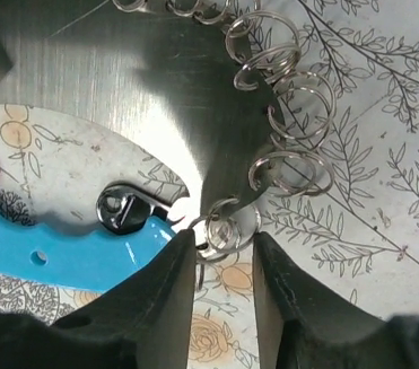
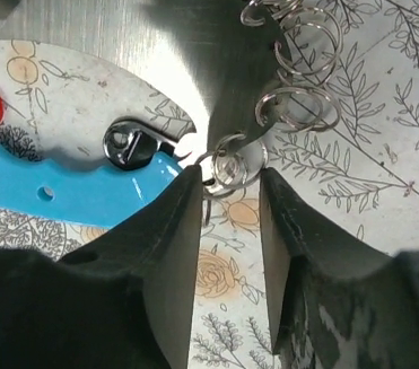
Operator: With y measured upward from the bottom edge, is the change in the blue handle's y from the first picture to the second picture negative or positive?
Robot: positive
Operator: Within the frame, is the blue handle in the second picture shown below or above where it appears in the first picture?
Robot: above
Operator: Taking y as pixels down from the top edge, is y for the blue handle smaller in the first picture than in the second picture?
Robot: no
